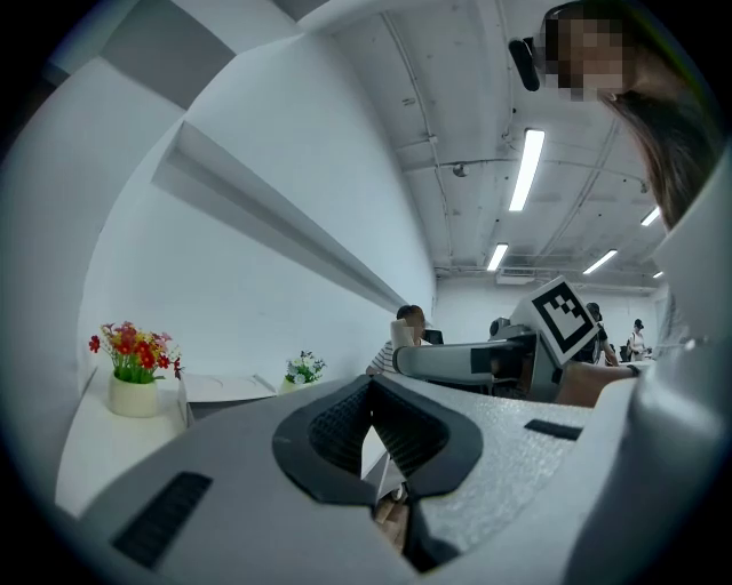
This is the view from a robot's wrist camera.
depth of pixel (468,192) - 2216 mm
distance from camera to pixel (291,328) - 817 mm
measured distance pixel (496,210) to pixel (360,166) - 2646 mm
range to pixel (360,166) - 1058 mm
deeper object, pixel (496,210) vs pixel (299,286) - pixel (496,210)
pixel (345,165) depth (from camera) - 902 mm
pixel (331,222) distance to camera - 827 mm
